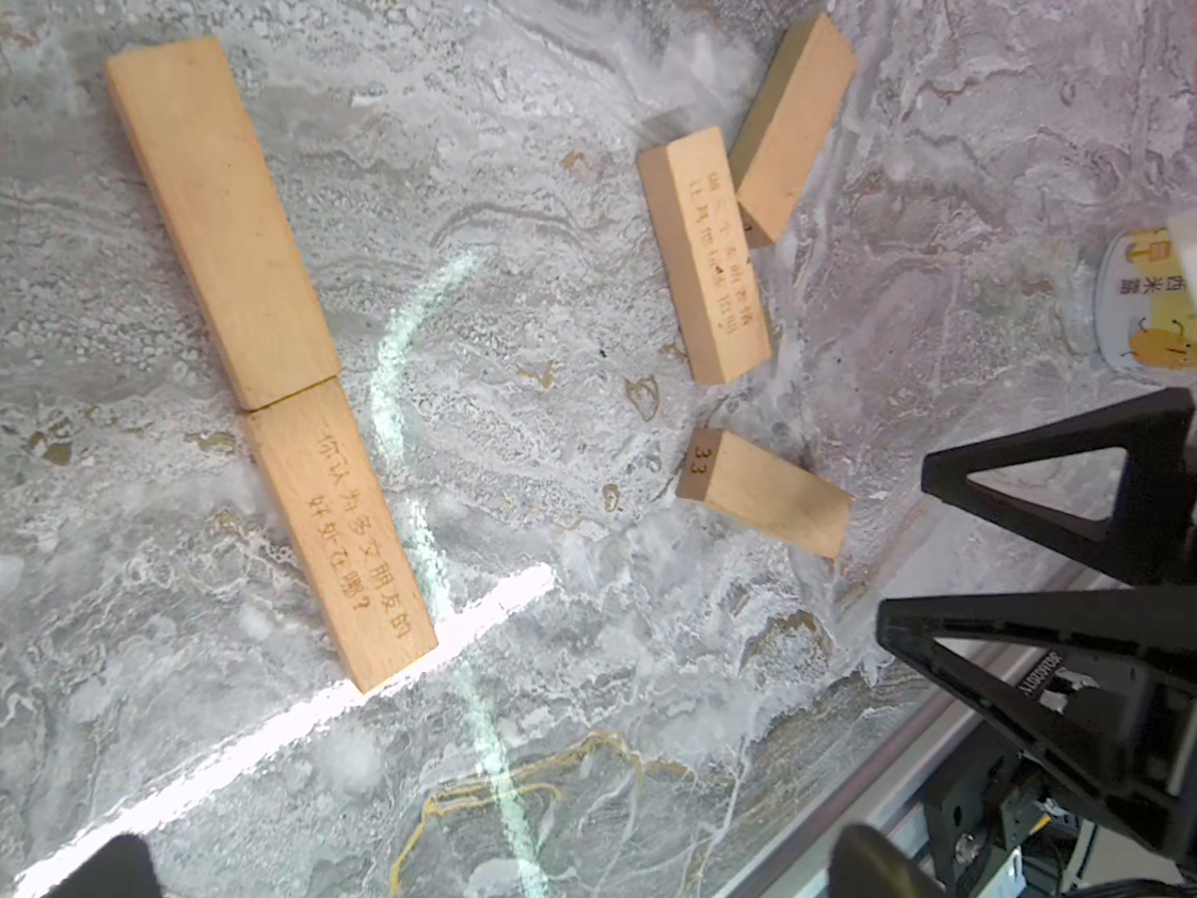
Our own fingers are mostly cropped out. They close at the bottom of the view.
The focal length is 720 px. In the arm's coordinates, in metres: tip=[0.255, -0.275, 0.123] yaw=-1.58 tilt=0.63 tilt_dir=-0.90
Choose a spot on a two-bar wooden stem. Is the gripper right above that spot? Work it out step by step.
Two-bar wooden stem: pixel (271, 361)
Spot straight below the gripper: (289, 625)
Gap right in the image ~ -0.006 m
Gap up in the image ~ 0.065 m
Image right, in the arm's axes = (cos(yaw), sin(yaw)) = (cos(-1.58), sin(-1.58)) = (-0.009, -1.000)
Image up, in the arm's axes = (-sin(yaw), cos(yaw)) = (1.000, -0.009)
Move = gap right * image right + gap up * image up = -0.006 * (-0.009, -1.000) + 0.065 * (1.000, -0.009) = (0.065, 0.005) m
Target = tip + move = (0.255, -0.275) + (0.065, 0.005) = (0.320, -0.270) m
Length of the move = sqrt(0.065**2 + 0.005**2) = 0.065 m
Lined up (within 0.02 m)? 0.065 >= 0.02, so no
